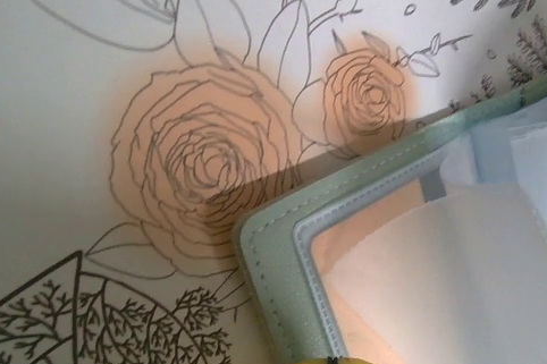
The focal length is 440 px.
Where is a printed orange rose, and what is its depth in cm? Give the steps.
Pixel: (208, 141)
Edge pixels: (145, 232), (265, 76)
Span in the image = √((265 - 145)² + (232 - 76)²) = 197 px
Real span ≈ 4.0 cm
Distance = focal length · real span / span in the image = 440 · 4.0 / 197 = 8.9 cm
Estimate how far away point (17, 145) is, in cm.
6.8
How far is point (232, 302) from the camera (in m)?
0.093
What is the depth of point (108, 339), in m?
0.079
